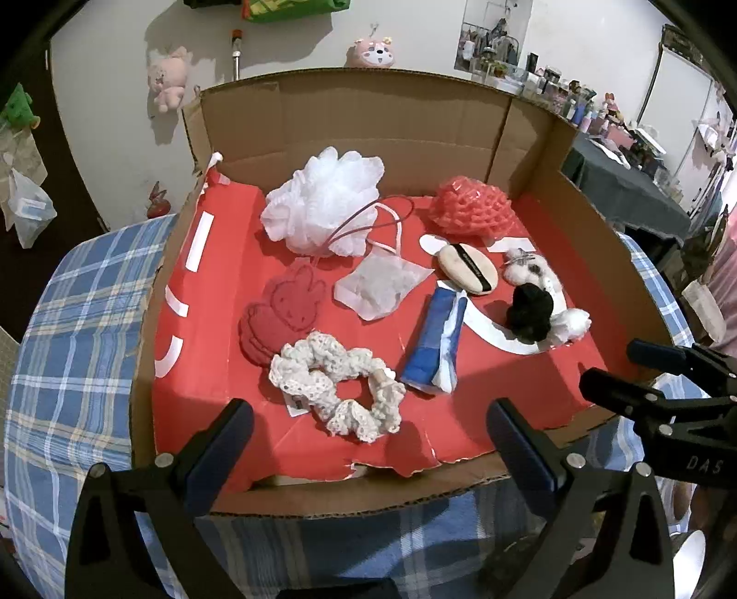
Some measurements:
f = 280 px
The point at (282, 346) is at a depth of 15 centimeters.
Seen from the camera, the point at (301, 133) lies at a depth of 20 centimeters.
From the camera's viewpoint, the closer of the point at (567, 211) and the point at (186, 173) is the point at (567, 211).
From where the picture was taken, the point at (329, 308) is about 20 centimeters away.
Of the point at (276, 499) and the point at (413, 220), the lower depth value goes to the point at (276, 499).
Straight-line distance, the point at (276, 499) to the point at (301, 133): 27 centimeters.
